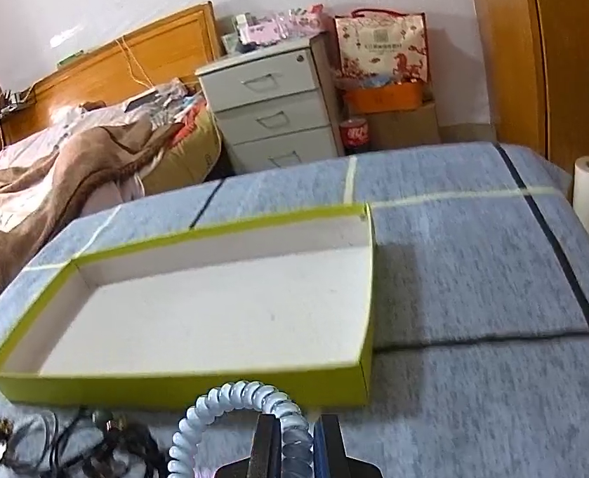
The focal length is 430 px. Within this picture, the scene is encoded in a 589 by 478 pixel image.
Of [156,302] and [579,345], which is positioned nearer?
[579,345]

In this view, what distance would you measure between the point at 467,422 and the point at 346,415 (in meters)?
0.06

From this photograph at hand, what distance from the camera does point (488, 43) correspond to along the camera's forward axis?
4.438ft

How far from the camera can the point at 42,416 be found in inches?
9.53

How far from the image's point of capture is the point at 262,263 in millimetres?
327

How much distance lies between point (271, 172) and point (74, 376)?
1.061 feet

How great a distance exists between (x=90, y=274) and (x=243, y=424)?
0.25 meters

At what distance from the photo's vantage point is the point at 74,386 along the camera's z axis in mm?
226

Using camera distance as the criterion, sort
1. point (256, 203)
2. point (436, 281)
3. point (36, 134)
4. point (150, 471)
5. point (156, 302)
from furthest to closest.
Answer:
point (36, 134), point (256, 203), point (156, 302), point (436, 281), point (150, 471)

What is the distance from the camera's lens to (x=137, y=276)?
0.36 m

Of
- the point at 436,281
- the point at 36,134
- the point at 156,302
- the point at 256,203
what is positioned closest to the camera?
the point at 436,281

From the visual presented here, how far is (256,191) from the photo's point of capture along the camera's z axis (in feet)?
1.48

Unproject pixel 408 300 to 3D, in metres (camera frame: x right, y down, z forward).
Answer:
(0.069, 0.035, 0.252)

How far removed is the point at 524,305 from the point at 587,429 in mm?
88

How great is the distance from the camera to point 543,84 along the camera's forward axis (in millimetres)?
879

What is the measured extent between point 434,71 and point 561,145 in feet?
2.79

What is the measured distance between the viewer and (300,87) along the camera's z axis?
1.35 metres

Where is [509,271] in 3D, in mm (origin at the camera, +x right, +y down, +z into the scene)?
(135, 16, 249)

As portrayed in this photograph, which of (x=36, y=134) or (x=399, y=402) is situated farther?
(x=36, y=134)

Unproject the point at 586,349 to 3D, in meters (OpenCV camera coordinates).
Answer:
(0.152, 0.050, 0.181)

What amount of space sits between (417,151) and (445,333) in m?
0.27

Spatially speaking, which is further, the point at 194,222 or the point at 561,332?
the point at 194,222

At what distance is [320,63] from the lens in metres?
1.41
